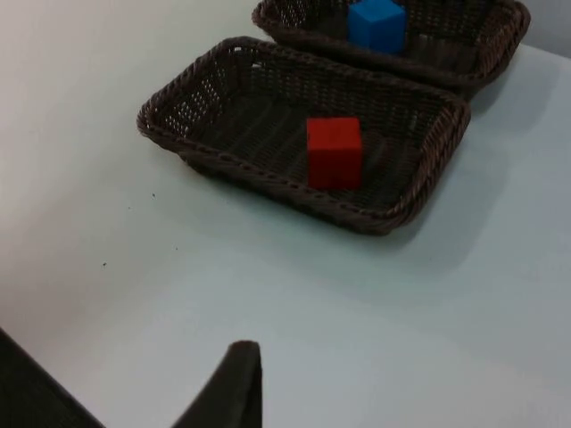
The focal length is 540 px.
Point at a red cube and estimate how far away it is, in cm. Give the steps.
Pixel: (335, 152)
Edge pixels: (333, 118), (335, 189)
Size in pixels = √((335 - 333)² + (189 - 118)²) = 71 px
True size ≈ 6.7 cm
Distance from the camera = focal length × true size / size in pixels = 540 × 6.7 / 71 = 51.0 cm
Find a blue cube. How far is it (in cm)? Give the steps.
Pixel: (376, 23)
Edge pixels: (348, 27), (405, 27)
Size in pixels = 405 - 348 = 57 px
True size ≈ 6.7 cm
Distance from the camera = focal length × true size / size in pixels = 540 × 6.7 / 57 = 63.5 cm
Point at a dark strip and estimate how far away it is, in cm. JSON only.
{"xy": [27, 392], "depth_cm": 41.0}
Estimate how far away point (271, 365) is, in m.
0.42
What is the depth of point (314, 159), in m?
0.50
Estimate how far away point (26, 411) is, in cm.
40.0
